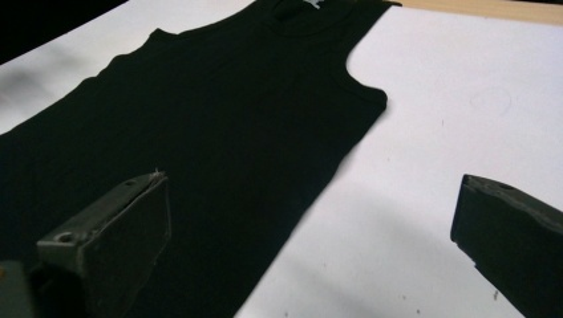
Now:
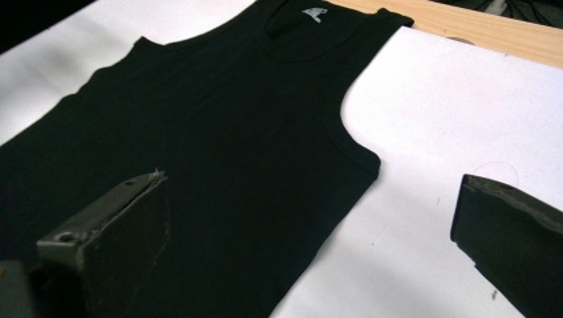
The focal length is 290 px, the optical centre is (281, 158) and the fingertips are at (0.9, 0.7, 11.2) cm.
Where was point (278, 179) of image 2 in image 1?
[294, 118]
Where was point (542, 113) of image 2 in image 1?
[524, 54]
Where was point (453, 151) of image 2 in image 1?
[451, 86]
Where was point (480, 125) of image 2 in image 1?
[471, 66]
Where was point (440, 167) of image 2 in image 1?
[441, 98]
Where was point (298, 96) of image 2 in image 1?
[306, 58]
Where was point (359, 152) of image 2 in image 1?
[367, 91]
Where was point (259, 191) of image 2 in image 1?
[277, 128]
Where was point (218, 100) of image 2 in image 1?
[232, 67]
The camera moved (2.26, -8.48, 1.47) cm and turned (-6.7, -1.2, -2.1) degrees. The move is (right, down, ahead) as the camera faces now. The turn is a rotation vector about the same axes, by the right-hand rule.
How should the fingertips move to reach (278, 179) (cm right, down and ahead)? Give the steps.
Same point in image 1: (294, 118)
Lens distortion: small
Corrected for the turn = (294, 118) rotated by (6.7, 1.2, 2.1) degrees = (303, 83)
Parallax in y = 83 - 179 = -96 px
Pixels from centre = 83 - 158 = -75 px
Depth = (focal length · move down - pixels from centre · move ahead) / parallax = (290 · (-8.48) - (-75) · 1.47) / (-96) = (-2459.2 - (-110.25)) / (-96) = -2348.95 / (-96) = 24.5 cm
Right of the camera = (x - centre x) · depth / focal length = (278 - 281) · 24.5 / 290 = -0.3 cm
Down from the camera = (y - centre y) · depth / focal length = (179 - 158) · 24.5 / 290 = 1.8 cm
From the fingertips = (right, down, depth) - fingertips = (-0.3, 1.8, 24.5) - (0.9, 0.7, 11.2) = (-1.2, 1.1, 13.3) cm
Between the fingers? no
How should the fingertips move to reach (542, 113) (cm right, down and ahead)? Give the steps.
Same point in image 1: (524, 54)
Lens distortion: small
Corrected for the turn = (524, 54) rotated by (6.7, 1.2, 2.1) degrees = (552, 21)
Parallax in y = 21 - 113 = -92 px
Pixels from centre = 21 - 158 = -137 px
Depth = (focal length · move down - pixels from centre · move ahead) / parallax = (290 · (-8.48) - (-137) · 1.47) / (-92) = (-2459.2 - (-201.39)) / (-92) = -2257.81 / (-92) = 24.5 cm
Right of the camera ≈ 22.3 cm
Down from the camera ≈ -3.9 cm
From the fingertips = (right, down, depth) - fingertips = (22.3, -3.9, 24.5) - (0.9, 0.7, 11.2) = (21.4, -4.6, 13.3) cm
Between the fingers? no
